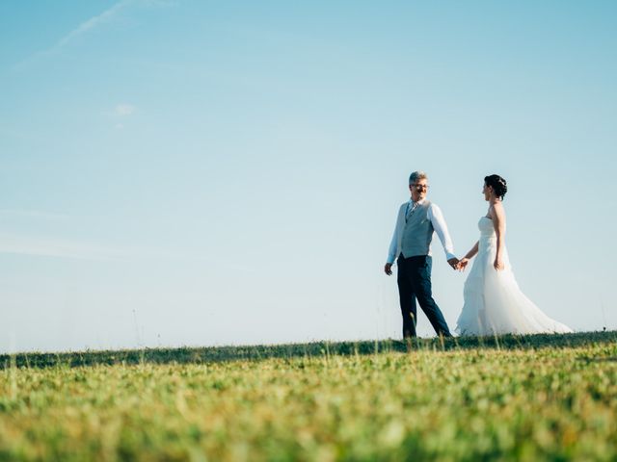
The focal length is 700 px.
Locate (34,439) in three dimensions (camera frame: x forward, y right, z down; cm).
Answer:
(426, -166, 126)

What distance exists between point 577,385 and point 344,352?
5001 mm

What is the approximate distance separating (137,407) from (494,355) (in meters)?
5.61

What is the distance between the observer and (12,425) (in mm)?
4719

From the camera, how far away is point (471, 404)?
5.26 meters

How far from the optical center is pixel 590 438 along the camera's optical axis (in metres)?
4.13

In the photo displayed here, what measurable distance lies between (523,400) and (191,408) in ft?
8.30

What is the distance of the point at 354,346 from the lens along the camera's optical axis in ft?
38.3

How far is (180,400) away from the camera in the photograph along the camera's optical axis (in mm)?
5355

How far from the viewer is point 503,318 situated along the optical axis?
1403cm

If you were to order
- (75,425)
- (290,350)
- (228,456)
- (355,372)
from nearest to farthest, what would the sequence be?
(228,456)
(75,425)
(355,372)
(290,350)

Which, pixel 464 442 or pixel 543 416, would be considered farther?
pixel 543 416

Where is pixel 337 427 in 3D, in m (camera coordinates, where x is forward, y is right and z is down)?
(4.20, 0.18, 1.17)

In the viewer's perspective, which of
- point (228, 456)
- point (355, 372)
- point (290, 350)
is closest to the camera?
point (228, 456)

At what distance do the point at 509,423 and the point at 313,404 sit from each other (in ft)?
4.72

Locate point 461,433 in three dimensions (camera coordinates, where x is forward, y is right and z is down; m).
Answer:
(4.11, 0.89, 1.18)

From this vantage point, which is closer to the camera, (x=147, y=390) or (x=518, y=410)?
(x=518, y=410)

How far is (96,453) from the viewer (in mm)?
3736

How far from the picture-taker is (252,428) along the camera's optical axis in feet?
13.4

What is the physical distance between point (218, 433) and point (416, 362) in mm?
5021

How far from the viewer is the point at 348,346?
11945 millimetres

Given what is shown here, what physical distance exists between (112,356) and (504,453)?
10.1m
